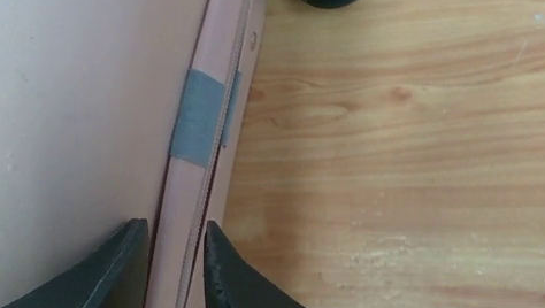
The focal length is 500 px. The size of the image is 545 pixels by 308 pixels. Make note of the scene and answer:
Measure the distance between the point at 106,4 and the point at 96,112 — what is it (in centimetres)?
3.3

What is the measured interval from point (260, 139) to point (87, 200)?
0.606 feet

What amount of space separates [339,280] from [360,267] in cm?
1.4

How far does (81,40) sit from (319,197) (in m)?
0.190

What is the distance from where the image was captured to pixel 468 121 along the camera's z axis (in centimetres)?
29.5

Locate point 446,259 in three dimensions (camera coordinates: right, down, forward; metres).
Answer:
(0.091, 0.057, 0.282)

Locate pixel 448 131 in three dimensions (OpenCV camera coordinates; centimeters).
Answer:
(9.6, -1.2, 29.6)

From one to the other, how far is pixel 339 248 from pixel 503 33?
0.151 metres

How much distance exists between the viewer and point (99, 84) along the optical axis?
136 millimetres

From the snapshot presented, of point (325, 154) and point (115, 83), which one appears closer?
point (115, 83)

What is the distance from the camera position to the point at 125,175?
13.9 centimetres

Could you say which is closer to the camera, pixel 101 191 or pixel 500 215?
pixel 101 191

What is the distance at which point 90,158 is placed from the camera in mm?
131

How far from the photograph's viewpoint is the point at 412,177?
0.293 meters

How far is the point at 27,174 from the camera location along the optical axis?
0.392 feet

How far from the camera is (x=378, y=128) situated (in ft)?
0.986

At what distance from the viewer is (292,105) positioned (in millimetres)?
310

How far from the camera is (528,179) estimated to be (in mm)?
286

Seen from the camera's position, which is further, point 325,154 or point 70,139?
point 325,154

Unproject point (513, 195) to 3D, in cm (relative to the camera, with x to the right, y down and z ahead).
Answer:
(12.5, 2.3, 28.5)

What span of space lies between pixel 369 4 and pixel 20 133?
247mm
